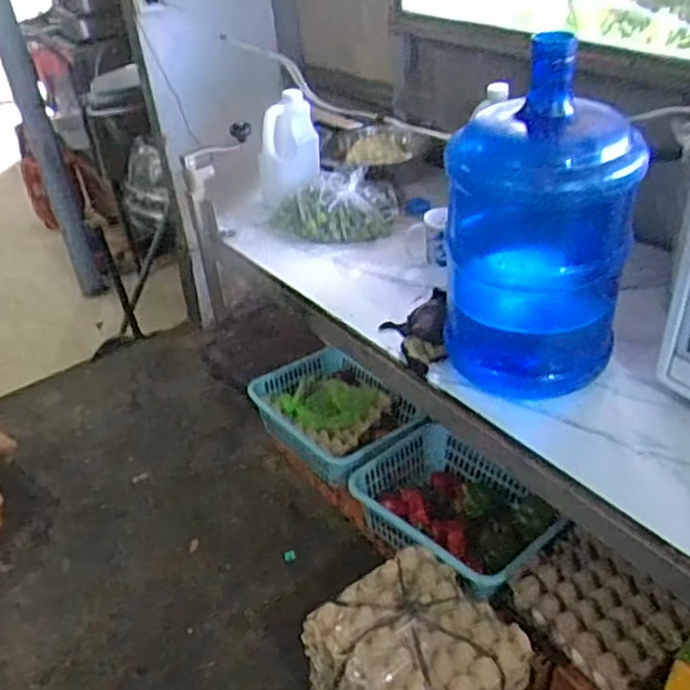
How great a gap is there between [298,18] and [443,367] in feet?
3.522

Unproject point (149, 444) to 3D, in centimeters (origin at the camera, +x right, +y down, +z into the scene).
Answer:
(-57.4, 29.3, 203.9)

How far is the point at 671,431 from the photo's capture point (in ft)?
3.176

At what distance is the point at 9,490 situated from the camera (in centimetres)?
182.4

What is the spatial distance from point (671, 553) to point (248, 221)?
3.717ft

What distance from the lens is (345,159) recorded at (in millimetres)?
1702

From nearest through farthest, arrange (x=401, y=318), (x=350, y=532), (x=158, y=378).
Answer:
1. (x=401, y=318)
2. (x=350, y=532)
3. (x=158, y=378)

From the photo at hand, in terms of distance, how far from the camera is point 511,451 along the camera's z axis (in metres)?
1.001

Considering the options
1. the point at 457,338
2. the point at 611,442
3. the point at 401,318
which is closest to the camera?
the point at 611,442

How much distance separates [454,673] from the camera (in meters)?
1.151

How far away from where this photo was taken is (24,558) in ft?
5.573

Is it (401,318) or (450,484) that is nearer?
(401,318)

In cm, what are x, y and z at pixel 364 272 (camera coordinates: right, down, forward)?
(3.9, -14.1, 136.4)

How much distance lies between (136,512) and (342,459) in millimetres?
640

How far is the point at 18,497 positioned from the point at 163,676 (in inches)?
25.68

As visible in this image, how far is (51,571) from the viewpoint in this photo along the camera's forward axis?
1.677 metres

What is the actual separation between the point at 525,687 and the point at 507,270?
803 mm

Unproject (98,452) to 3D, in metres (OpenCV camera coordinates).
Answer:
(-0.720, 0.313, 2.028)

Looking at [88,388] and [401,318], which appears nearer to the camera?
[401,318]

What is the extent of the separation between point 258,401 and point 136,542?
0.471 metres

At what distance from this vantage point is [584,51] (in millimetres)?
1648

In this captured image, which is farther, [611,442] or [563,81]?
[611,442]

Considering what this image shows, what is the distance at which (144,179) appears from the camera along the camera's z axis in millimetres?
2473
